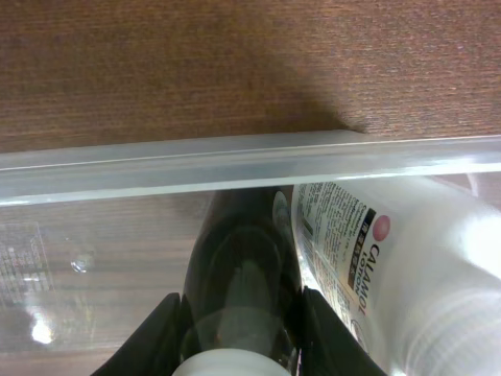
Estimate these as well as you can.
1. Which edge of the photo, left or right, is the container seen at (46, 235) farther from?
right
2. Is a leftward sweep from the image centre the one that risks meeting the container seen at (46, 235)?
yes
